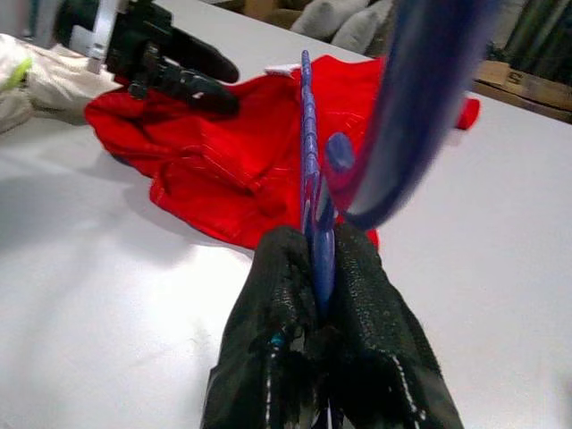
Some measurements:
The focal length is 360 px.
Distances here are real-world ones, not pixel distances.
I'm wondering how far the spot at pixel [98, 197] is from the spot at pixel [193, 222]. Reply in plain English.

Close to 3.0 inches.

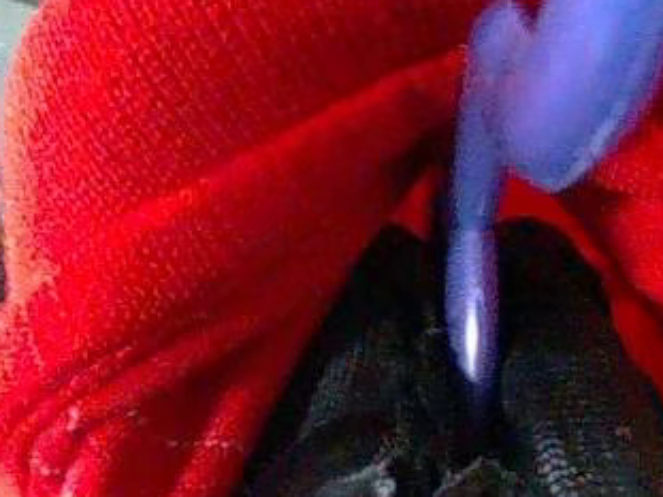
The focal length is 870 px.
I'm wondering how far the spot at pixel [199, 88] is from the spot at pixel [165, 261]. Reply in plain English.

Close to 0.5 inches.

